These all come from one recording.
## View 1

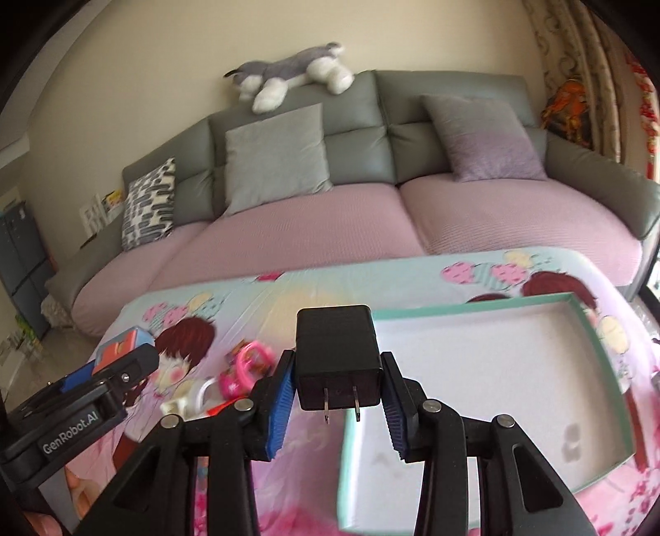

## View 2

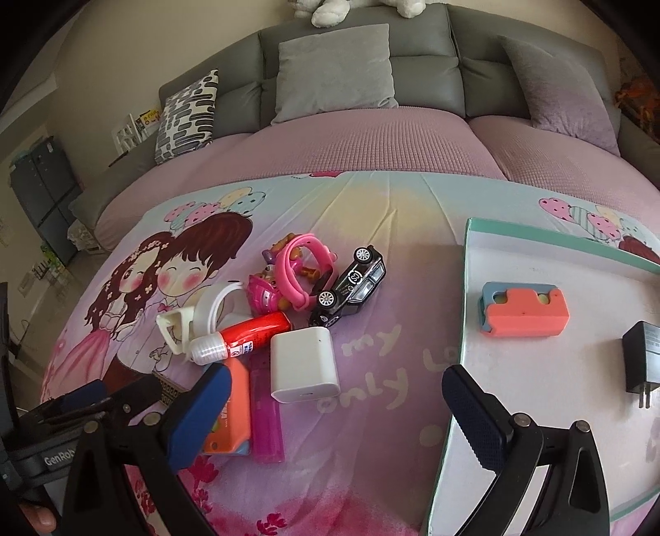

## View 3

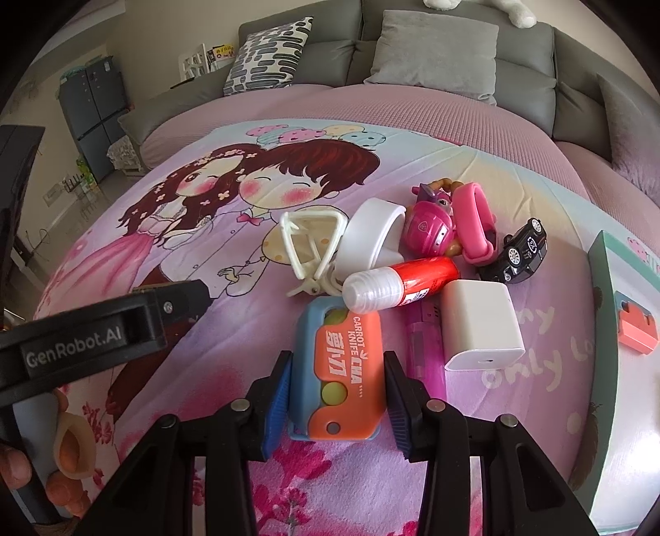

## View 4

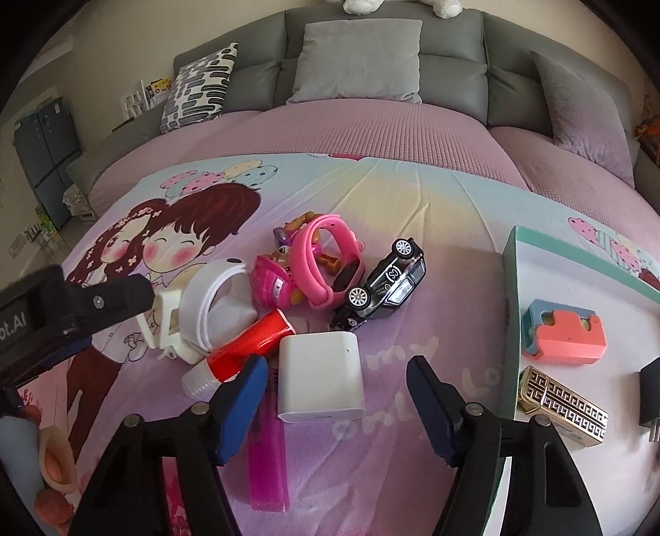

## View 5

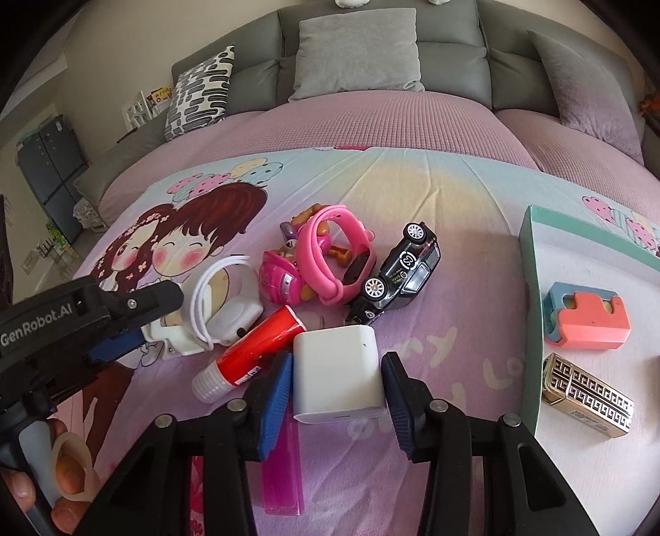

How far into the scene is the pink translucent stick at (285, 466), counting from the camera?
I'd say 9.8 cm.
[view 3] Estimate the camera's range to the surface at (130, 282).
Roughly 16.9 cm from the viewpoint.
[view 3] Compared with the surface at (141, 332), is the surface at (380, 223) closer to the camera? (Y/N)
N
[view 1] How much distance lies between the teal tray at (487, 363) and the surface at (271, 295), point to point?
Looks like 32.7 cm.
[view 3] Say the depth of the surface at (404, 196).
Around 19.6 cm.
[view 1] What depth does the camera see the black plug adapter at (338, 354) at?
I'd say 10.8 cm.
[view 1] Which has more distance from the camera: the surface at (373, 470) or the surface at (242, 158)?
It would be the surface at (242, 158).
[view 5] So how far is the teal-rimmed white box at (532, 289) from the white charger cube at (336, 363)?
My estimate is 11.4 cm.
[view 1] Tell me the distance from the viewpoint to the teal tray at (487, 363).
About 22.9 cm.
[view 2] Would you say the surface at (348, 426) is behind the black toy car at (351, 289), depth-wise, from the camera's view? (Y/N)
N
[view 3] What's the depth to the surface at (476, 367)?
Somewhere near 11.3 cm.
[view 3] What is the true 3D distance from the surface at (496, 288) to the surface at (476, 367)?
They're about 4.3 cm apart.
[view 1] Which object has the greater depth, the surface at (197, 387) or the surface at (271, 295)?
The surface at (271, 295) is further.
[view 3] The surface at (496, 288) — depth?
11.7 cm or so.
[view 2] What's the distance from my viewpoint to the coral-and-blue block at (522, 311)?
I'd say 13.3 cm.
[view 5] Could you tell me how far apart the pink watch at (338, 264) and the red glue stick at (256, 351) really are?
About 8.0 cm apart.
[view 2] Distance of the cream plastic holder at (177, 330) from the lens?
About 16.5 cm.
